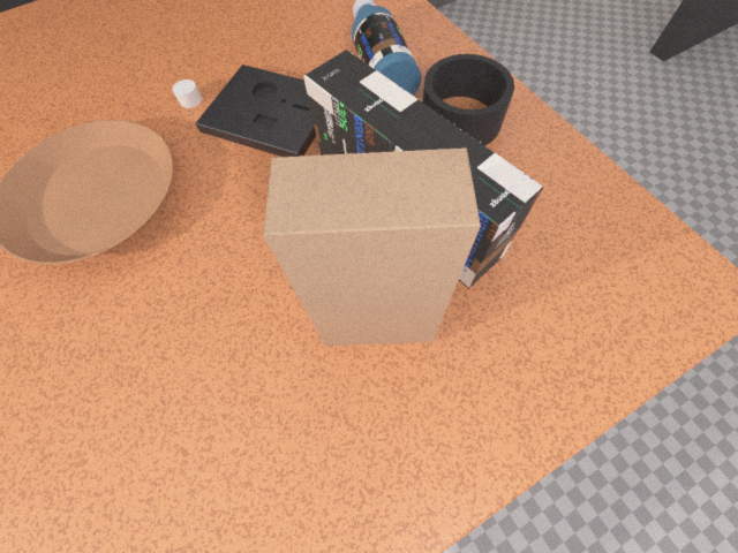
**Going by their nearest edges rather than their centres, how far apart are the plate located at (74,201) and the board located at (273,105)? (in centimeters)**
~4.2cm

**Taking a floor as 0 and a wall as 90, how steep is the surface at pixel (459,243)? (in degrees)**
~90 degrees

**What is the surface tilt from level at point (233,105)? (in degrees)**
~0 degrees

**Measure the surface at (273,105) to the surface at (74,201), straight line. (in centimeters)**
~23.6cm

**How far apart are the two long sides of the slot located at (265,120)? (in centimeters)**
~1.4cm

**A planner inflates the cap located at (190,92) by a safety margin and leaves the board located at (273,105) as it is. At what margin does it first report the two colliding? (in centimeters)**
~2.7cm

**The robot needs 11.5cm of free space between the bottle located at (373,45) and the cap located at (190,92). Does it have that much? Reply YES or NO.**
YES

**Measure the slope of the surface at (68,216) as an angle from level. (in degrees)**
~0 degrees

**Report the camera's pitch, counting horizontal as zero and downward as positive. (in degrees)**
~65 degrees

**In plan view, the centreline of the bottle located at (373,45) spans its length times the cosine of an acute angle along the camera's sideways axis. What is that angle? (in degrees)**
~75 degrees

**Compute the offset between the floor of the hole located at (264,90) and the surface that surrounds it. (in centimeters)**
~0.7cm

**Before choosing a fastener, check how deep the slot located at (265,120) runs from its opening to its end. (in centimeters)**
~0.4cm

